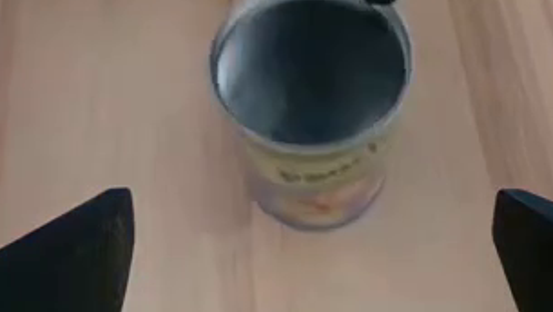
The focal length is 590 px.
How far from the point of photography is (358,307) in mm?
257

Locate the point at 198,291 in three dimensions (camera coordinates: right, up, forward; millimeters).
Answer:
(-35, -59, 265)

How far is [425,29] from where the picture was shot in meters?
0.31

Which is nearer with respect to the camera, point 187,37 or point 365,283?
point 365,283

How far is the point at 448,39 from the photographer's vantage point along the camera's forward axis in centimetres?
30.2

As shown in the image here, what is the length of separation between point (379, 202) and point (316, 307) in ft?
0.18

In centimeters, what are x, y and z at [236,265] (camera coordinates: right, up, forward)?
(-1.8, -4.9, 26.8)

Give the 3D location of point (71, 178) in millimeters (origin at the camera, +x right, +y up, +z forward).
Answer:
(-101, -11, 290)

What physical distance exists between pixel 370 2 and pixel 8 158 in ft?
0.67

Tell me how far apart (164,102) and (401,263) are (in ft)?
0.46

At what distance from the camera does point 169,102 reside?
30.2cm

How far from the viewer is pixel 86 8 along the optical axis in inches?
12.95

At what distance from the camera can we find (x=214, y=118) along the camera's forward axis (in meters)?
0.30

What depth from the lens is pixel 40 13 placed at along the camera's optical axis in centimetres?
33.0

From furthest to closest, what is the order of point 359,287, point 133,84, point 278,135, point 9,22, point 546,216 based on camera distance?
point 9,22 → point 133,84 → point 359,287 → point 278,135 → point 546,216

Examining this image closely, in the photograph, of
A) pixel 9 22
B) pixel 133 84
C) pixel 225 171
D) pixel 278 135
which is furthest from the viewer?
pixel 9 22

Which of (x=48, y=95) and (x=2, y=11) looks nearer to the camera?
(x=48, y=95)

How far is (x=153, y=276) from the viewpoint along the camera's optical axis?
0.27 m

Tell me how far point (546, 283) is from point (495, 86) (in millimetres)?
216

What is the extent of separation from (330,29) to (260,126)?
4.3 centimetres

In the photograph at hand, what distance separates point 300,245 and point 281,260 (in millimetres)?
10

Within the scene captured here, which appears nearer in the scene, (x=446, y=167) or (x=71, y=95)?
(x=446, y=167)

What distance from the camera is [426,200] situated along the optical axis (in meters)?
0.27
